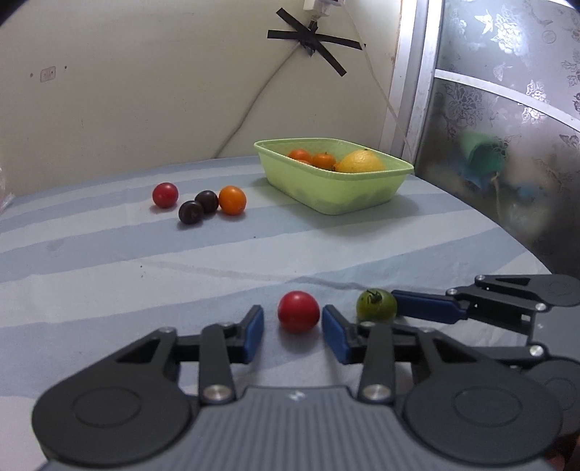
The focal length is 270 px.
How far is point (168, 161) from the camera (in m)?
0.45
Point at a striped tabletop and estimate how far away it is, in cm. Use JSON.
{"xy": [108, 253], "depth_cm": 20.3}
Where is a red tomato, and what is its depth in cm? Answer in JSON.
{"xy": [298, 311], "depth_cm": 15.2}
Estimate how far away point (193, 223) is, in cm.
25.3
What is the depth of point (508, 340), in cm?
17.1
